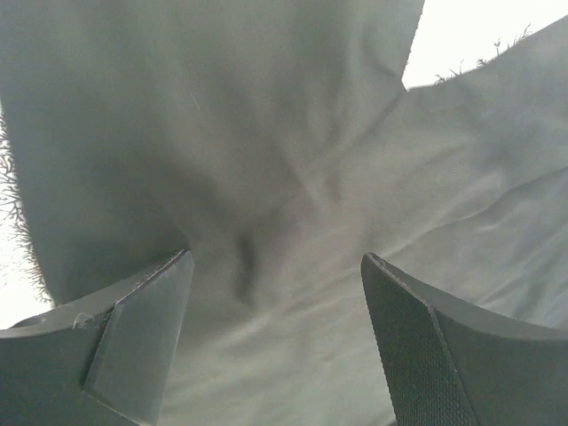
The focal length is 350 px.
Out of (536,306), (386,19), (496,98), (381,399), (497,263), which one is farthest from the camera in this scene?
(536,306)

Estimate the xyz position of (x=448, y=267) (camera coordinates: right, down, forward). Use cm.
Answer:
(12.0, 3.6, 24.2)

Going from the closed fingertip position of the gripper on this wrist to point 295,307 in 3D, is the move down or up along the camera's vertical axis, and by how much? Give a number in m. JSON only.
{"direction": "down", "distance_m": 0.035}

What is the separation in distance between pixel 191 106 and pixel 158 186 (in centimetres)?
3.3

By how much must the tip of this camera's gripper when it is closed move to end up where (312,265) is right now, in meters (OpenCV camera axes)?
(0.021, 0.009, 0.041)

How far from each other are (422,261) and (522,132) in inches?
3.74

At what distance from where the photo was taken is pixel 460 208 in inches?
8.37

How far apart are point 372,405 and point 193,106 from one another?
0.303 m

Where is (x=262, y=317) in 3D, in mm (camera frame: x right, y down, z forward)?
(-8, 57, 196)

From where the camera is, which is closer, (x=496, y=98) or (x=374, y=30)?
(x=374, y=30)

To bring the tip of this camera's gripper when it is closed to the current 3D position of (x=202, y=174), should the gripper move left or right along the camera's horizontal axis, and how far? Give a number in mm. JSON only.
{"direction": "left", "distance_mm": 28}

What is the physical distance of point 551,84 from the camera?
0.615 feet

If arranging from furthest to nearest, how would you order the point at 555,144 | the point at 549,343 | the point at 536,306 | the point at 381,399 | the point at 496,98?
the point at 536,306
the point at 381,399
the point at 555,144
the point at 496,98
the point at 549,343

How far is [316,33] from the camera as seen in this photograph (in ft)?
0.419

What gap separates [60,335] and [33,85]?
8.2cm

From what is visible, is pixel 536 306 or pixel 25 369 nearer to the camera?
pixel 25 369

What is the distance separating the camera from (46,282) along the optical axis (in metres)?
0.138

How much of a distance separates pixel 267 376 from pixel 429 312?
0.172 meters

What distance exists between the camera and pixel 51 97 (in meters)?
0.108

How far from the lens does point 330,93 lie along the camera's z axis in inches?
5.60

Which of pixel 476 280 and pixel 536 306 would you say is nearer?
pixel 476 280

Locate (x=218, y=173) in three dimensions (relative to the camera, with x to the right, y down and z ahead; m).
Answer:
(-0.024, -0.017, 0.142)

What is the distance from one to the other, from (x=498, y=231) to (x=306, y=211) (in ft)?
0.523

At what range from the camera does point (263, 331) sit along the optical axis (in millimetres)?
202

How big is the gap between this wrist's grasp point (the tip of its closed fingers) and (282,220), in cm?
2.4

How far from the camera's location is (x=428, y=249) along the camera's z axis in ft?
0.729

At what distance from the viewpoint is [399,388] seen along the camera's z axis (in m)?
0.102
